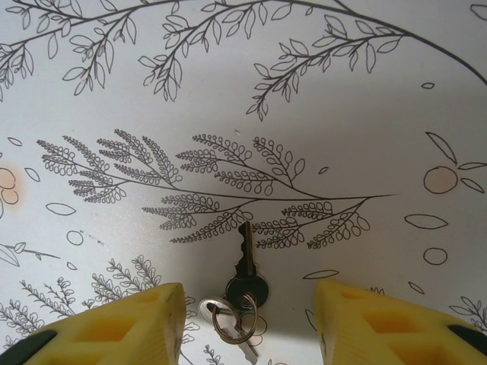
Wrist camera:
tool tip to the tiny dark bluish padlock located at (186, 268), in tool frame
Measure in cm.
Tiny dark bluish padlock not visible
How far to go forward till I'm level with the dark metal key located at (245, 255)? Measure in cm.
Approximately 0.6cm
